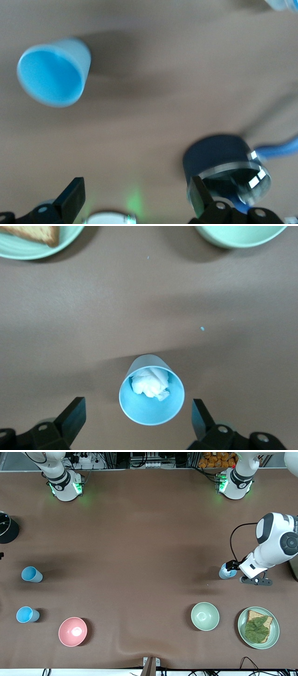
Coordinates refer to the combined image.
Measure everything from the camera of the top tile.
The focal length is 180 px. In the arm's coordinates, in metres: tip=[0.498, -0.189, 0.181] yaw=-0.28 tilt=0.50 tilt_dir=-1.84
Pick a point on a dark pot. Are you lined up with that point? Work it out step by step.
Dark pot: pixel (223, 163)
Going straight down, the gripper lands at: (141, 84)
Offset right in the picture ≈ 0.149 m
Offset up in the picture ≈ -0.127 m
Picture right, in the arm's axes = (cos(yaw), sin(yaw)) = (cos(-0.28), sin(-0.28)) = (0.961, -0.276)
Picture up, in the arm's axes = (-sin(yaw), cos(yaw)) = (0.276, 0.961)
Move = offset right × picture right + offset up × picture up = 0.149 × (0.961, -0.276) + (-0.127) × (0.276, 0.961) = (0.108, -0.163) m
New position = tip + move = (0.498, -0.189) + (0.108, -0.163) = (0.606, -0.352) m
Length of the move = √(0.108² + (-0.163)²) = 0.196 m
Lined up (within 0.02 m)? 0.196 ≥ 0.02, so no
